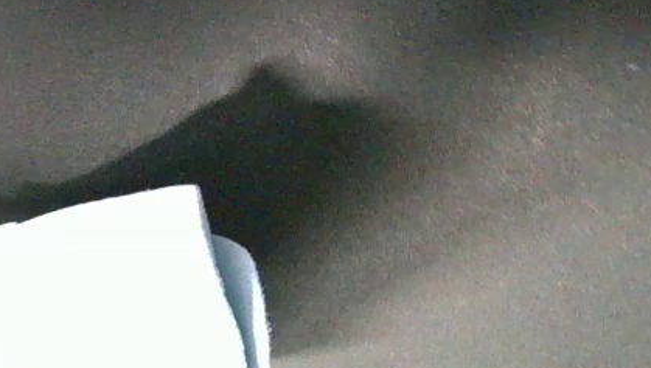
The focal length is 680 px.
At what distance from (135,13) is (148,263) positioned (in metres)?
0.04

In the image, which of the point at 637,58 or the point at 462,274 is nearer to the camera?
the point at 637,58

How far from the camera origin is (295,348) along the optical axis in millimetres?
133

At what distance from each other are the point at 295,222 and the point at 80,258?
0.04m

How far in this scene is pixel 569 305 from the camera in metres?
0.11

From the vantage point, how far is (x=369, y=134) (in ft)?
0.33

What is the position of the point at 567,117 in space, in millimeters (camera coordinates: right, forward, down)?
(32, 95, -9)

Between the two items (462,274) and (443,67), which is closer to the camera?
(443,67)

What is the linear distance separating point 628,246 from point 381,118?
0.136ft

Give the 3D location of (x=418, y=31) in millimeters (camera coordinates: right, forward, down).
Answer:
(12, 91, -20)

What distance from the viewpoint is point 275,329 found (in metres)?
0.13

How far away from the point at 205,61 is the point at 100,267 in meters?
0.04

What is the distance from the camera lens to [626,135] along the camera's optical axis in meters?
0.10

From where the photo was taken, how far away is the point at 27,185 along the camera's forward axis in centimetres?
12.1

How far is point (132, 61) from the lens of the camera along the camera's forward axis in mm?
101

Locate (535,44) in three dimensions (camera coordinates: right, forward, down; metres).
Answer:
(0.027, 0.090, -0.018)

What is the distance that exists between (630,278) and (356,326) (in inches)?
1.80

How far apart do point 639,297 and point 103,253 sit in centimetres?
8.7

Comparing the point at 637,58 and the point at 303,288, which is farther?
the point at 303,288

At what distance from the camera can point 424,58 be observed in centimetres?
9.3

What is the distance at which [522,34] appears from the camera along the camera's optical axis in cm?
8.9
